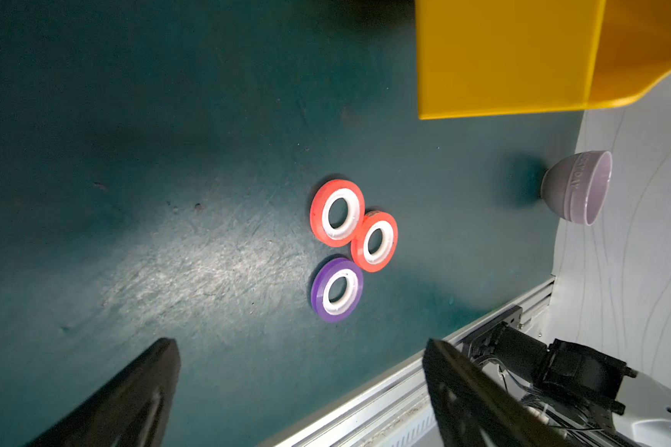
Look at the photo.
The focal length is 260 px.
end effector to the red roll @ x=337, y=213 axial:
12.3 centimeters
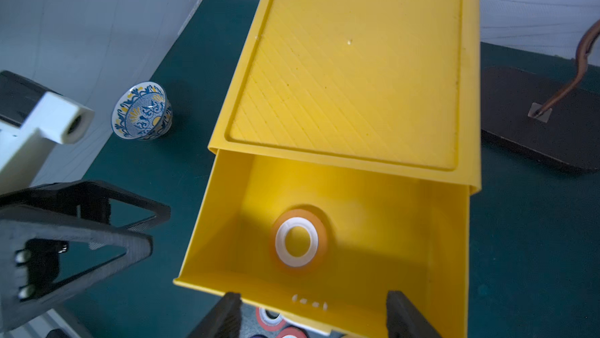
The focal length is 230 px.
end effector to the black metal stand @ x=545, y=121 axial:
27.4 centimeters
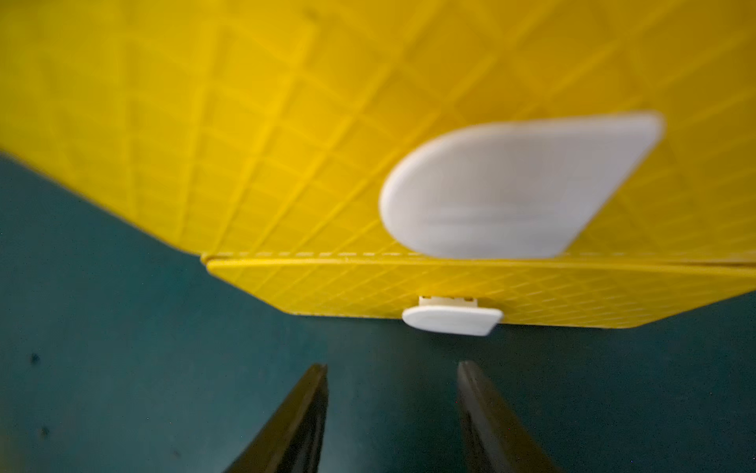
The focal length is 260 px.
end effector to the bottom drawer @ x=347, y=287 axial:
1.9 centimeters
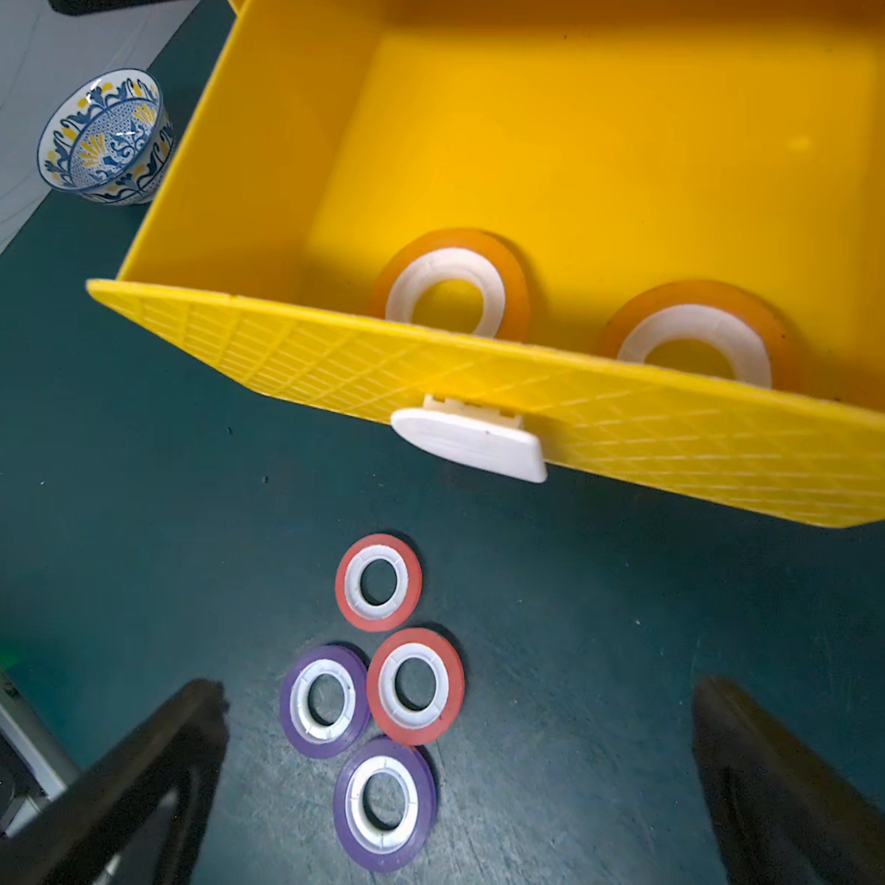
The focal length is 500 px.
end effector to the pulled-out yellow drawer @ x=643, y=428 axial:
5.4 centimeters
